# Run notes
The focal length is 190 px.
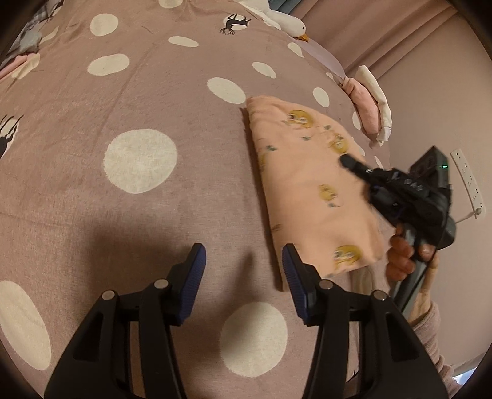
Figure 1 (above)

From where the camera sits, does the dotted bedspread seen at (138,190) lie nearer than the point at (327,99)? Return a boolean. True
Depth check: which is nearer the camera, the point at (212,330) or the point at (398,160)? The point at (212,330)
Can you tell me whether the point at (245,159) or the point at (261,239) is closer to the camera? The point at (261,239)
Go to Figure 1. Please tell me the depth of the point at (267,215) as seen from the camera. Approx. 18.2 centimeters
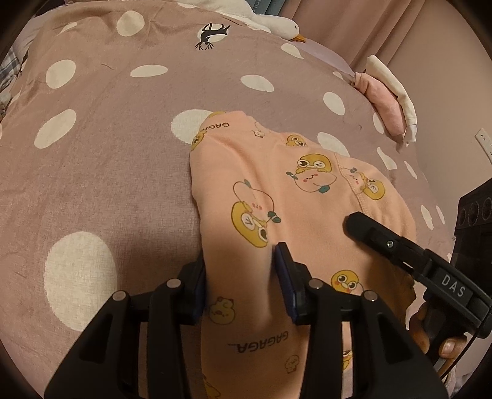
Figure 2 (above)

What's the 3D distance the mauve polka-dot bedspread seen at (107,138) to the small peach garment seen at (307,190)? Approx. 19.5 centimeters
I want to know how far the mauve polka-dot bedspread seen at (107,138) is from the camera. Approx. 14.1 centimeters
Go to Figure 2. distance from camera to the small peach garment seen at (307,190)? Approx. 15.0 centimeters
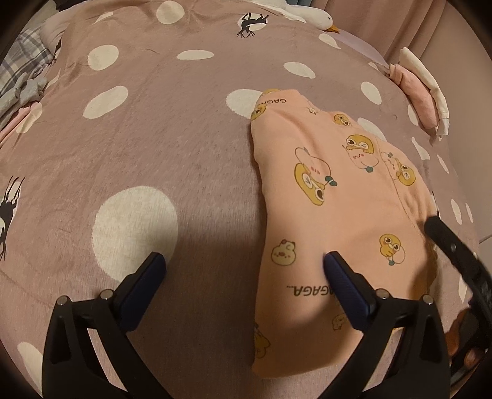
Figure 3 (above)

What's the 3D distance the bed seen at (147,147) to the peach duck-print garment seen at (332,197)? Approx. 15.3 centimeters
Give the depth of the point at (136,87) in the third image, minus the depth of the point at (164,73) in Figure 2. -5.0 centimeters
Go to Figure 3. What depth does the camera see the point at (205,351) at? Approx. 8.1 centimeters
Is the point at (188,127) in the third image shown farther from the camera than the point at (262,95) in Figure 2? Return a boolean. False
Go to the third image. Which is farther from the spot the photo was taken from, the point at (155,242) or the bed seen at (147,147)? The bed seen at (147,147)
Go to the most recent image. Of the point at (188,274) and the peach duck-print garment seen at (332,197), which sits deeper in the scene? The peach duck-print garment seen at (332,197)
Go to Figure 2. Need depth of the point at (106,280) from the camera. Approx. 8.5 centimeters
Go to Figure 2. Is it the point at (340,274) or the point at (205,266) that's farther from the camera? The point at (340,274)
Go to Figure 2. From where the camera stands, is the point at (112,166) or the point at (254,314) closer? The point at (254,314)
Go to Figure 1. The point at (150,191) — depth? Approx. 13.2 centimeters
